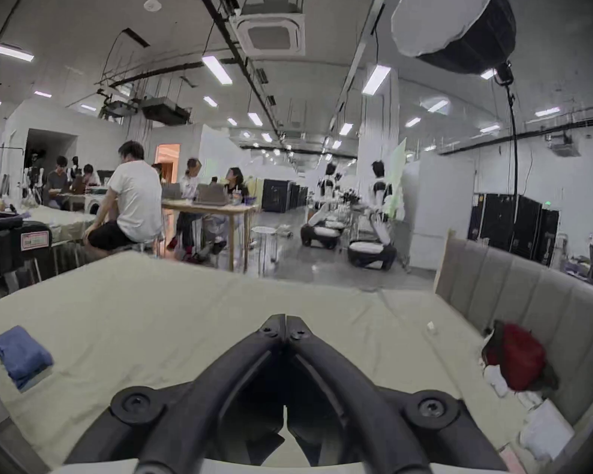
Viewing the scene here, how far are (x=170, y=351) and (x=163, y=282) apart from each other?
0.48 m

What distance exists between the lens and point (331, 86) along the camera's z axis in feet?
19.90

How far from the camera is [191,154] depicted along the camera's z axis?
6.23 m

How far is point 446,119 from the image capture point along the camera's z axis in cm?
575.3

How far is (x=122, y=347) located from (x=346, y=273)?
259.9 centimetres

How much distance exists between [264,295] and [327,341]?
0.38 meters

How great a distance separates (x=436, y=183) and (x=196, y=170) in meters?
3.49

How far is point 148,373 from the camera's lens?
15.15 inches

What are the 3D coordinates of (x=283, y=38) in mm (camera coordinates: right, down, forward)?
(-160, -2875, 2195)

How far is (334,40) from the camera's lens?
3.76 meters

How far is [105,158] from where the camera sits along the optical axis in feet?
15.82

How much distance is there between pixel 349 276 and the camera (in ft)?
8.68

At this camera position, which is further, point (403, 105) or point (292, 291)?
point (403, 105)

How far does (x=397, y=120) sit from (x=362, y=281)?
5099 mm

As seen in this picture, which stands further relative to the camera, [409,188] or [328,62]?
[328,62]

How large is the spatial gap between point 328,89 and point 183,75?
5.23m

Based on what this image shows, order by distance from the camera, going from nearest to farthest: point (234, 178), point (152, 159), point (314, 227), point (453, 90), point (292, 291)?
point (292, 291)
point (234, 178)
point (314, 227)
point (453, 90)
point (152, 159)

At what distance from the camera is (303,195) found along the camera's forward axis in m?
8.44

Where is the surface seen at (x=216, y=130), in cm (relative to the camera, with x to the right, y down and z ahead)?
(-316.6, -421.6, 741.9)

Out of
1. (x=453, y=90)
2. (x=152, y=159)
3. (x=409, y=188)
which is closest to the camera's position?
(x=409, y=188)

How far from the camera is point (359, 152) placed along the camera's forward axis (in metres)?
5.70

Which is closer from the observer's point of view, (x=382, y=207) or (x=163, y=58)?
(x=382, y=207)

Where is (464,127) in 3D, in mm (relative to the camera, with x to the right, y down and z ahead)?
(6466, -4020, 5767)
